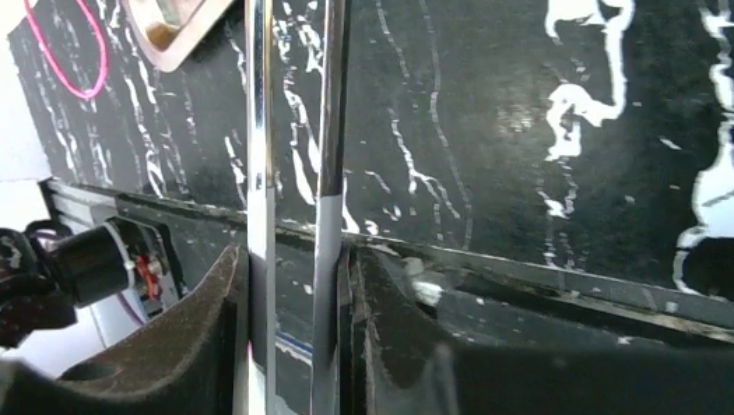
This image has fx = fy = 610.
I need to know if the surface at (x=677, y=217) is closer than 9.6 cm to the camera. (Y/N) N.
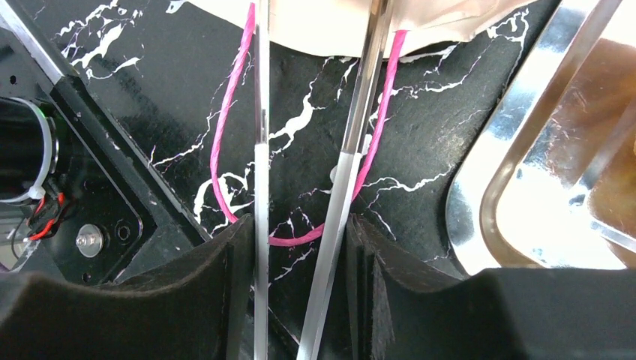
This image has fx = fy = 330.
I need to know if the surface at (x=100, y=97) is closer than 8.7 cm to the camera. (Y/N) N.
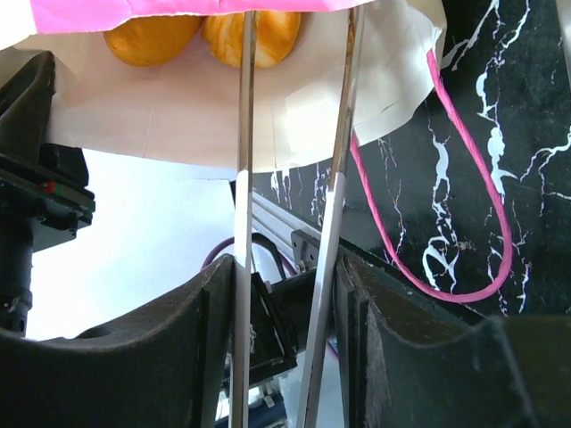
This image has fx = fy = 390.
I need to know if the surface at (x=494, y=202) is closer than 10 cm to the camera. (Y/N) N.
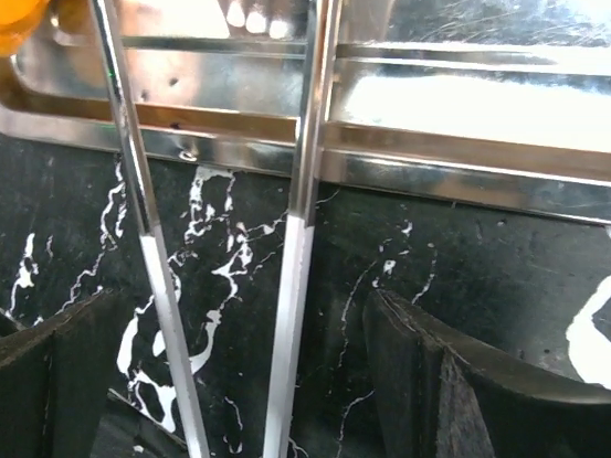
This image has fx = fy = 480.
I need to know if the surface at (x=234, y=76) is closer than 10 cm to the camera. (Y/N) N.
